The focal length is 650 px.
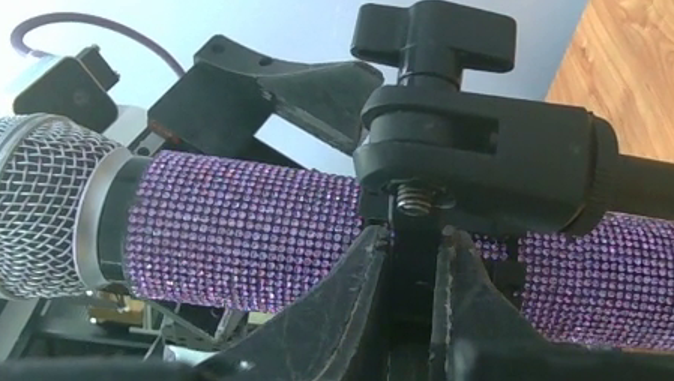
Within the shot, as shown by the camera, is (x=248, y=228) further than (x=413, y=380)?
Yes

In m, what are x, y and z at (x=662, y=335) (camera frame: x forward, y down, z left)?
(0.162, 0.039, -0.087)

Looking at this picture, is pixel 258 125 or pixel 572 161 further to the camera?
pixel 258 125

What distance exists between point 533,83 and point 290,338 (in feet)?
2.230

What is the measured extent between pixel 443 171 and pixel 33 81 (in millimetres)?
267

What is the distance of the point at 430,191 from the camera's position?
13.4cm

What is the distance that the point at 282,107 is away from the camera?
0.341 m

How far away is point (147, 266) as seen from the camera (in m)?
0.173

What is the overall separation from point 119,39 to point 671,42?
0.545 metres

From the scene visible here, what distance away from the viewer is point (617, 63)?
1.687 feet

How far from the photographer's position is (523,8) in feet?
2.126

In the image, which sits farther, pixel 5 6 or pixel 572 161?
pixel 5 6

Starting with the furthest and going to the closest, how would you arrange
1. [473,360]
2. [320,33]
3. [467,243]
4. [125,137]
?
[320,33] → [125,137] → [467,243] → [473,360]

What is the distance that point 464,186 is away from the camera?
131 millimetres

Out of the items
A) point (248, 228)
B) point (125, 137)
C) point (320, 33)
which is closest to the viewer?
point (248, 228)

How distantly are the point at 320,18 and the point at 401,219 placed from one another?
0.583 meters

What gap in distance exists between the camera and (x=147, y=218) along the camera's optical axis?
17.1 cm

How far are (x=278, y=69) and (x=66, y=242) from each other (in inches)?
6.92

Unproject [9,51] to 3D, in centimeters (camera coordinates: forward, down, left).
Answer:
(74.7, -15.1, 34.9)

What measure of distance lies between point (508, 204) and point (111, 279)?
0.106 meters

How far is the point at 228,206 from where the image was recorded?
17.0 cm

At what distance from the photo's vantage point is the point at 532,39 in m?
0.672

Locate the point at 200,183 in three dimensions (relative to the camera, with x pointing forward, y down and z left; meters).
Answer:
(0.173, -0.002, 0.034)
